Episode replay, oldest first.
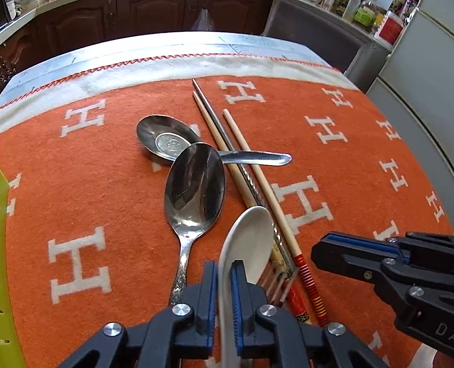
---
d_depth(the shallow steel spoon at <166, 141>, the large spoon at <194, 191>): 29 mm
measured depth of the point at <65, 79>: 217 mm
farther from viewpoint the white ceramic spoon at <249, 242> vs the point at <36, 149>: the point at <36, 149>
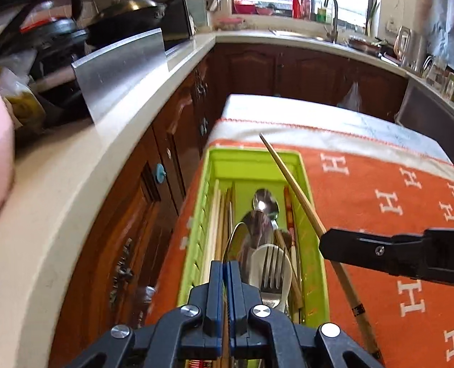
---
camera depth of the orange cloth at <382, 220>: 249 mm
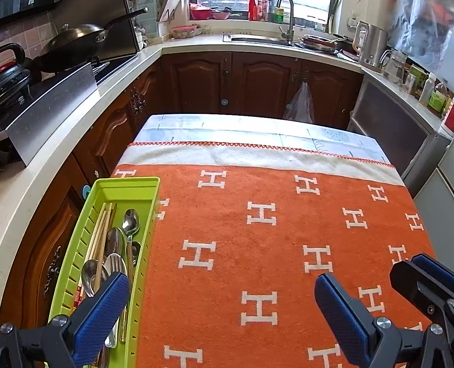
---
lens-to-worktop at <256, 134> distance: 512 mm
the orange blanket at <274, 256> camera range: 292 mm
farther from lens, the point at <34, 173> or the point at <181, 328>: the point at <34, 173>
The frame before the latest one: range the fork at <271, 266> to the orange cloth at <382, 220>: 191 mm
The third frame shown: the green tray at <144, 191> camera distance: 343 mm
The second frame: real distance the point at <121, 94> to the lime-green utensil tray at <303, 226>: 327 mm
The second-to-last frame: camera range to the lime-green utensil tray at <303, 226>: 221 mm
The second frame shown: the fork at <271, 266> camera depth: 185 mm
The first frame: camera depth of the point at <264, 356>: 59 mm
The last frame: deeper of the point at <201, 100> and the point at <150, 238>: the point at <201, 100>
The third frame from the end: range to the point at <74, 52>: 283 mm
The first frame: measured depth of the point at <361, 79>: 625 mm
